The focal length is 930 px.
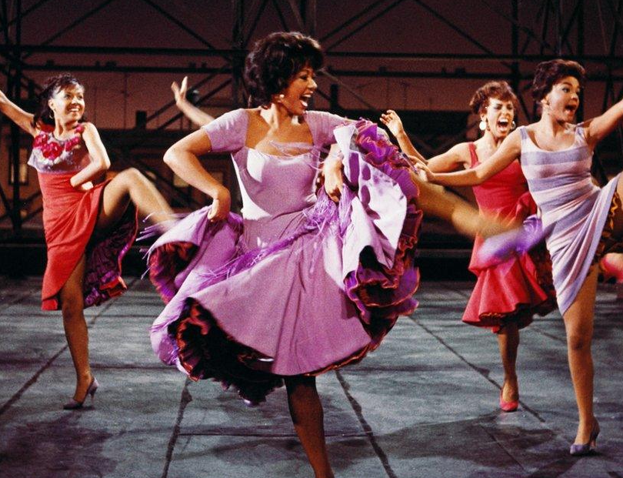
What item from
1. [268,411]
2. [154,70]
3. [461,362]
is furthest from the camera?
[154,70]

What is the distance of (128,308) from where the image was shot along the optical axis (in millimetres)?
8358

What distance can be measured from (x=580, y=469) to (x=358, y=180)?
142cm

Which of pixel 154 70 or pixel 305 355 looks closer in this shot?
pixel 305 355

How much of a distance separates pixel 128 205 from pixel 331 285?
1.98 meters

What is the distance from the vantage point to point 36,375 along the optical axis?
5072 mm

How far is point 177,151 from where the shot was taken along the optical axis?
9.83 ft

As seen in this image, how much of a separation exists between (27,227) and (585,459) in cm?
1812

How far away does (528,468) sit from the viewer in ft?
11.0

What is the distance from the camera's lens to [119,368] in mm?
5368

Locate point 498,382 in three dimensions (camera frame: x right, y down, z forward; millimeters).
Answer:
(1004, 770, 4999)

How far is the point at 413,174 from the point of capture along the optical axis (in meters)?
2.88

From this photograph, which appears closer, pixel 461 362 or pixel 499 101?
pixel 499 101

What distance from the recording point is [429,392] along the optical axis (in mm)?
4734

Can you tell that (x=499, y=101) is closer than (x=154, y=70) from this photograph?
Yes

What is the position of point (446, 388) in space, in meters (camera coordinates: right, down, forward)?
(0.70, 0.78, 4.85)

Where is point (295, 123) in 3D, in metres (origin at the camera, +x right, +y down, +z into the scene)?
(-0.05, -0.38, 3.06)

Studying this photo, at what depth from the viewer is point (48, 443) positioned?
364 centimetres

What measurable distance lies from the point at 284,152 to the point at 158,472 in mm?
1226

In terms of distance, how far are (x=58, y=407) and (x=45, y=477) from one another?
1120 mm

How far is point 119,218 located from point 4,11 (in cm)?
603

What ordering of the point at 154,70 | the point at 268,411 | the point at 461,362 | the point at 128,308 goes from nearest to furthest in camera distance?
the point at 268,411 → the point at 461,362 → the point at 128,308 → the point at 154,70

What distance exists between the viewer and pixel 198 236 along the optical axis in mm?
2971
